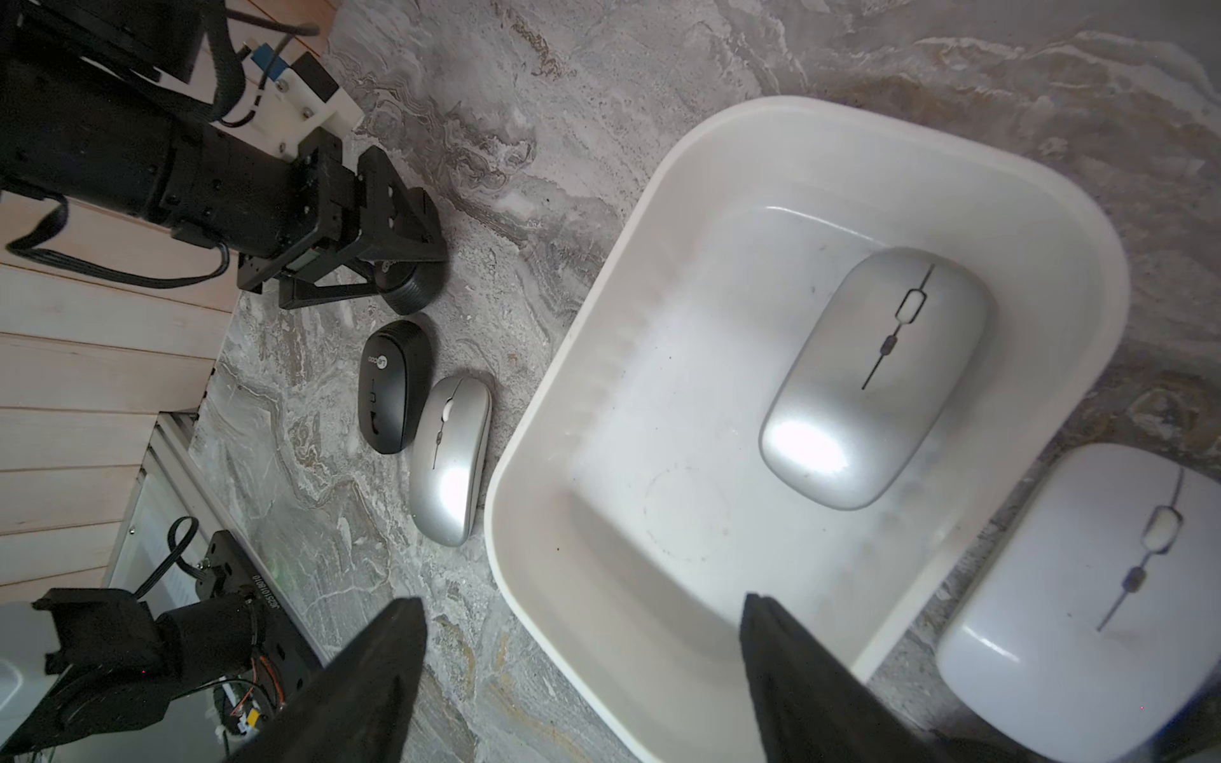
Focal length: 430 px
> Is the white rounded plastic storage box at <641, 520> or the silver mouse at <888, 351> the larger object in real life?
white rounded plastic storage box
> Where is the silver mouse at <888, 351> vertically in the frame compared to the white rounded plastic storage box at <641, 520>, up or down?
up
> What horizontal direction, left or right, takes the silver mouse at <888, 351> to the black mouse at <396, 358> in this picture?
left
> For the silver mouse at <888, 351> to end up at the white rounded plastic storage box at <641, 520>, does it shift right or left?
left
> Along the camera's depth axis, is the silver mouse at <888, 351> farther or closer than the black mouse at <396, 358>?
closer
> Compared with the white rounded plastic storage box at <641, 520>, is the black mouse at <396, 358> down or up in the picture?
up
